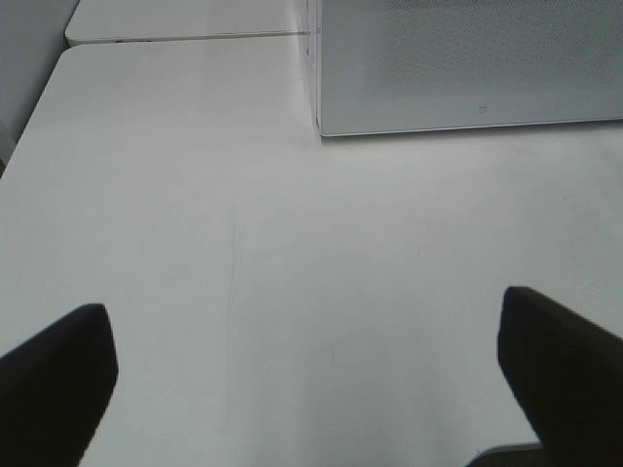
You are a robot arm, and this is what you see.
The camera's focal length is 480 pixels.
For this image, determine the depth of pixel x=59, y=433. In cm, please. Maybe 9.7 cm.
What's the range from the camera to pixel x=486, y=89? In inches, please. 20.0 in, roughly.
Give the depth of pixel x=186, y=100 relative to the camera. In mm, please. Estimated at 607 mm.
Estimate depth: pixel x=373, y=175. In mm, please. 513 mm, roughly.
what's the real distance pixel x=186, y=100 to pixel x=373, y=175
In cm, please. Roughly 26.2 cm in a straight line.
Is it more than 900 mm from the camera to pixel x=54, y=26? nope
